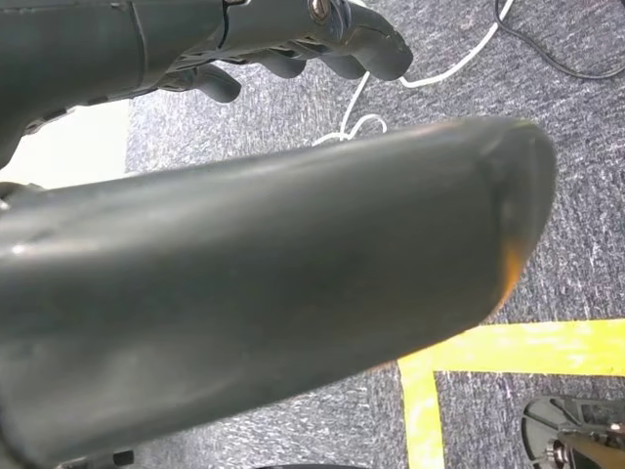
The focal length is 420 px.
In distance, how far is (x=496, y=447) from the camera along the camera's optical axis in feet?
1.529

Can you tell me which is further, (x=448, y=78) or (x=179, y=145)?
(x=179, y=145)

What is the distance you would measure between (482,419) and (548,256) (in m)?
0.192

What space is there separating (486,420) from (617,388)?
128 mm

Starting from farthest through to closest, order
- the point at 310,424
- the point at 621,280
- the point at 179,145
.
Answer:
the point at 179,145 > the point at 310,424 > the point at 621,280

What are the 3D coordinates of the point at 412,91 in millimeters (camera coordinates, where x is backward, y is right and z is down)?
(-560, 128, -185)

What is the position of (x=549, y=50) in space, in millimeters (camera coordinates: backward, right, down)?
(-463, 247, -193)

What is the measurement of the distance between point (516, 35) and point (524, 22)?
1.4 centimetres

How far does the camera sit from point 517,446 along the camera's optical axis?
1.490 ft

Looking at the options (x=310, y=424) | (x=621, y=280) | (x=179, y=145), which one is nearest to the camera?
(x=621, y=280)

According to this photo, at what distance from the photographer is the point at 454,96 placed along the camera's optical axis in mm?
524

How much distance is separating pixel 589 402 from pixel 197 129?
765mm

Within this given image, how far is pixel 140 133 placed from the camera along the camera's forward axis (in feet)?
3.366

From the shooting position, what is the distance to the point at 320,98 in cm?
65.4

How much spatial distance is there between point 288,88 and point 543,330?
50.7 centimetres

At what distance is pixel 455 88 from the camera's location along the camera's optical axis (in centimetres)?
52.3

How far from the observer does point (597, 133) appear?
42.9cm

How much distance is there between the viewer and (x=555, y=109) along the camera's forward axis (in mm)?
453

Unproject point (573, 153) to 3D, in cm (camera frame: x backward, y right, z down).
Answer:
(-43.9, 25.8, -8.0)

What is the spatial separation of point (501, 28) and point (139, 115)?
85.1cm

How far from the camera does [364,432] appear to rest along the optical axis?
58.0cm

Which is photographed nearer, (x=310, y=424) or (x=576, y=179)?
(x=576, y=179)
